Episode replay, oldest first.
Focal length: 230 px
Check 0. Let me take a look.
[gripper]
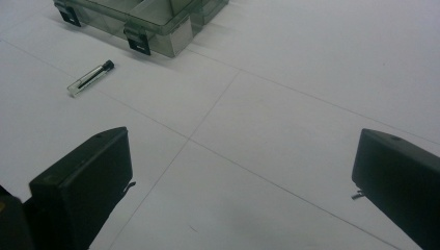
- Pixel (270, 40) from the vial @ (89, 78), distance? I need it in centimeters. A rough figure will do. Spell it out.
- twenty centimetres
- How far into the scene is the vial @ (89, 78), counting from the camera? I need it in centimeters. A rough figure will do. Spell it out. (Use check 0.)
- twenty-three centimetres
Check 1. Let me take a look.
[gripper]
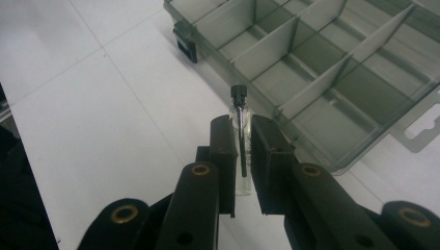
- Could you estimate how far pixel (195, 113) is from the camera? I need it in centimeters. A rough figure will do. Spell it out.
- nineteen centimetres
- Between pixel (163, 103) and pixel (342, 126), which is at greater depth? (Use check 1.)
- pixel (163, 103)
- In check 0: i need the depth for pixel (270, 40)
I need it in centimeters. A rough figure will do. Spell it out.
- twenty-five centimetres
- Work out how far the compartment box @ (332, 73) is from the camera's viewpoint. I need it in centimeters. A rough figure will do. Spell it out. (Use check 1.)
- fifteen centimetres
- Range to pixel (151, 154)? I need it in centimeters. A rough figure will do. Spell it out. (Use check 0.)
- nineteen centimetres
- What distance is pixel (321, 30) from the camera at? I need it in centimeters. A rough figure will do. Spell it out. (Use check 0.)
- twenty-six centimetres
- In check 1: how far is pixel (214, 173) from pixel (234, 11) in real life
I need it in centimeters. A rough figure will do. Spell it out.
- seventeen centimetres
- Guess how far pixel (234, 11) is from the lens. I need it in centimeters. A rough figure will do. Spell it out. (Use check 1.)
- nineteen centimetres
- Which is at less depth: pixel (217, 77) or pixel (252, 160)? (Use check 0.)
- pixel (252, 160)
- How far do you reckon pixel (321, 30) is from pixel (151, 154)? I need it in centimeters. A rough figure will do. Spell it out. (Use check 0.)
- twenty-three centimetres
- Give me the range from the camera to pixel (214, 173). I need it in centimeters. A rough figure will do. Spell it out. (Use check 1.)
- seven centimetres
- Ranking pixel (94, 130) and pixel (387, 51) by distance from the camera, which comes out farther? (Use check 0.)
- pixel (387, 51)
